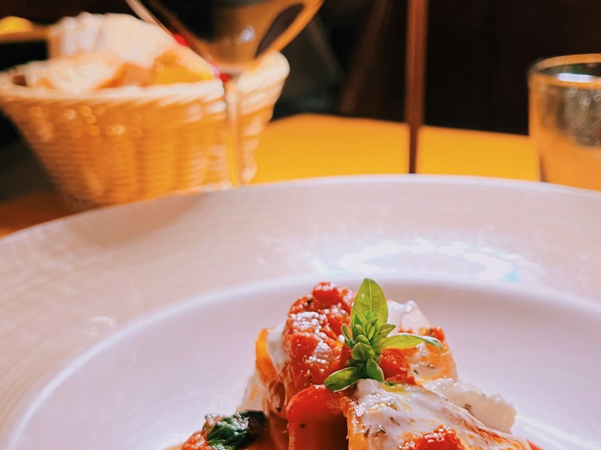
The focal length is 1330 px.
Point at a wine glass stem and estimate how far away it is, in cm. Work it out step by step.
Location: (233, 132)
Opposite edges: (231, 77), (236, 187)
Apparent size = sqrt((236 - 231)^2 + (187 - 77)^2) = 110 px
Physical size: about 5.7 cm
Distance from the camera = focal length * physical size / apparent size = 1330 * 5.7 / 110 = 68.9 cm
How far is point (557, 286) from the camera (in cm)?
58.9
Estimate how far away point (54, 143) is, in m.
0.696
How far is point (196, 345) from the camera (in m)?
0.571
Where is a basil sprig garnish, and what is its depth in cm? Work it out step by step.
Location: (370, 337)
Opposite edges: (344, 389), (383, 291)
Apparent size = sqrt((383 - 344)^2 + (389 - 291)^2) = 105 px
Physical size: about 3.6 cm
Distance from the camera = focal length * physical size / apparent size = 1330 * 3.6 / 105 = 45.6 cm
